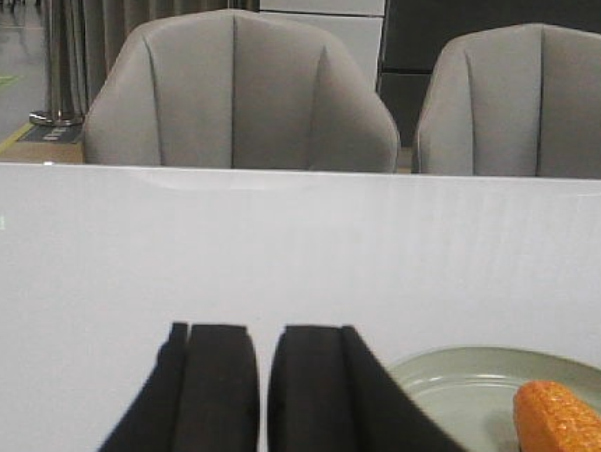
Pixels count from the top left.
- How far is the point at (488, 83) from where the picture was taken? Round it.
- 117cm
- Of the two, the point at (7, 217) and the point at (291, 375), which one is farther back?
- the point at (7, 217)
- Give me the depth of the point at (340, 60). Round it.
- 111cm
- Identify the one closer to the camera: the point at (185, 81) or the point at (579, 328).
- the point at (579, 328)
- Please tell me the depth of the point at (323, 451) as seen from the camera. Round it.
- 9cm
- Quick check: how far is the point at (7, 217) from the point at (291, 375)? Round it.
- 64cm
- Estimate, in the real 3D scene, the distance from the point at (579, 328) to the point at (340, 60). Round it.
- 68cm
